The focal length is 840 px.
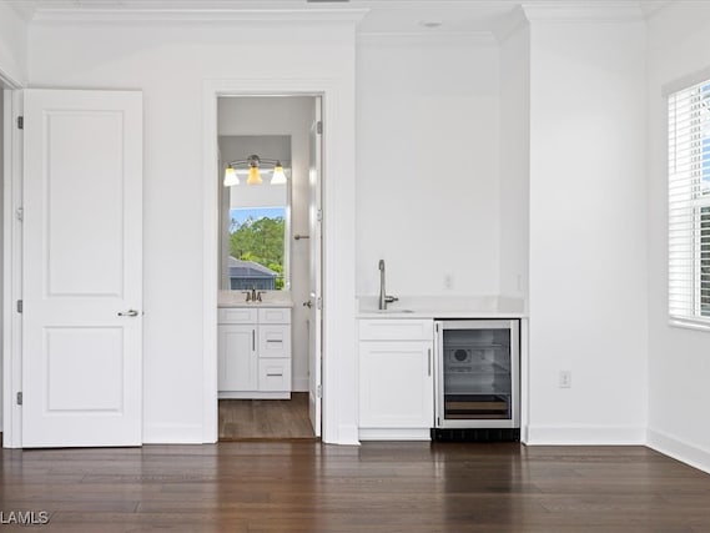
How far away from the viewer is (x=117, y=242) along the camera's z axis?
5290 millimetres

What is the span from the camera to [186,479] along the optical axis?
4.50m

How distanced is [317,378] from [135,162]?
1.84 meters

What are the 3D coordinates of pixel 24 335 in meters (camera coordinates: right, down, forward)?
(-2.07, 0.43, 5.27)

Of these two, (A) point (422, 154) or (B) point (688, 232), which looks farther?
(A) point (422, 154)

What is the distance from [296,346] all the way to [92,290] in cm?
261

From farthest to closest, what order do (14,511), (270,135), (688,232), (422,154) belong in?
(270,135) → (422,154) → (688,232) → (14,511)

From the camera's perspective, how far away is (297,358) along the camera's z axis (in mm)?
7602

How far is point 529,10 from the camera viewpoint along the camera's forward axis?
17.4 feet

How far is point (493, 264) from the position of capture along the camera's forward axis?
6.08 metres

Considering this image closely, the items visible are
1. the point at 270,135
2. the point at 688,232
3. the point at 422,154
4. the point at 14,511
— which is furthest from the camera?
the point at 270,135

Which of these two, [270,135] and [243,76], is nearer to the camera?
[243,76]

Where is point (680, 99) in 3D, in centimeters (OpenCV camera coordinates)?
(196, -100, 502)

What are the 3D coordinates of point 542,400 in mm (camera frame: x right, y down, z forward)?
(1205, 859, 5381)

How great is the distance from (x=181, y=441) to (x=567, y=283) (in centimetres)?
269

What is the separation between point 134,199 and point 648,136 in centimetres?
332

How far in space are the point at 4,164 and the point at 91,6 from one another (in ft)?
3.74

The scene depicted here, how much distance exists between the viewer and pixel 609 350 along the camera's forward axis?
212 inches

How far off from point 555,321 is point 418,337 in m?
0.89

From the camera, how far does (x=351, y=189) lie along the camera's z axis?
5496 mm

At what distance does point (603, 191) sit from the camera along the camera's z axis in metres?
5.40

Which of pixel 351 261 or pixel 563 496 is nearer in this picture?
pixel 563 496

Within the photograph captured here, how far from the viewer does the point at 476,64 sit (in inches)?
238
